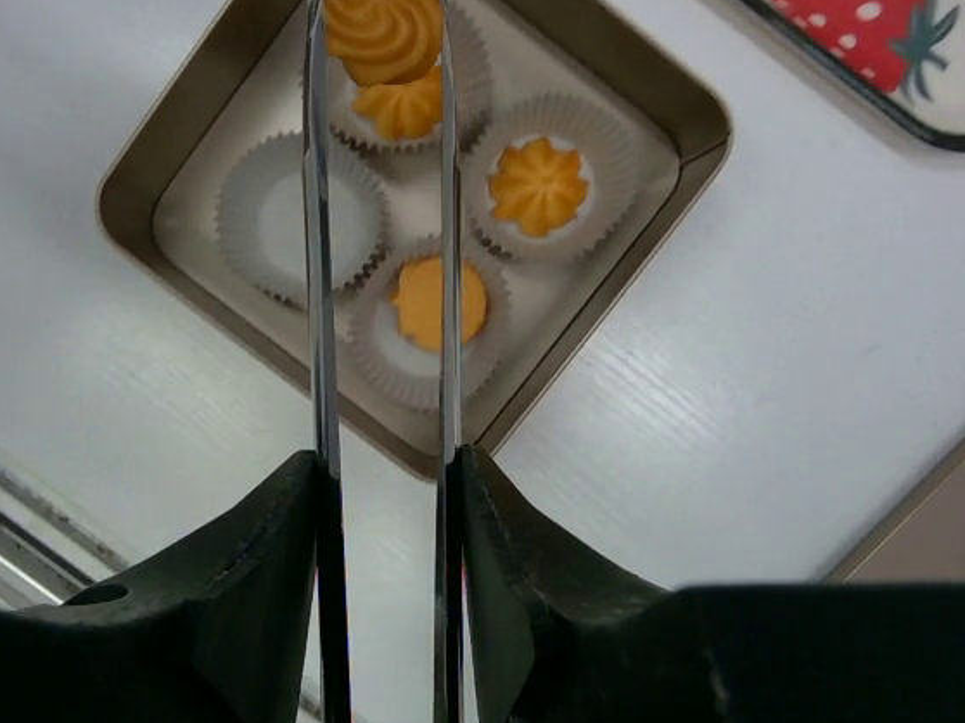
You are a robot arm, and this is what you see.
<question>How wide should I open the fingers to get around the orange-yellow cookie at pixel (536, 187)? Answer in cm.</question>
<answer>around 4.0 centimeters</answer>
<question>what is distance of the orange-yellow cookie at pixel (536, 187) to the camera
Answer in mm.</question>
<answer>around 296 millimeters</answer>
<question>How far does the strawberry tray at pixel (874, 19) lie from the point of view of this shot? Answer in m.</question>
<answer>around 0.297 meters</answer>
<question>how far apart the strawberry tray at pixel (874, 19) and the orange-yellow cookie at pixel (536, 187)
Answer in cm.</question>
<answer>around 16.7 centimeters</answer>
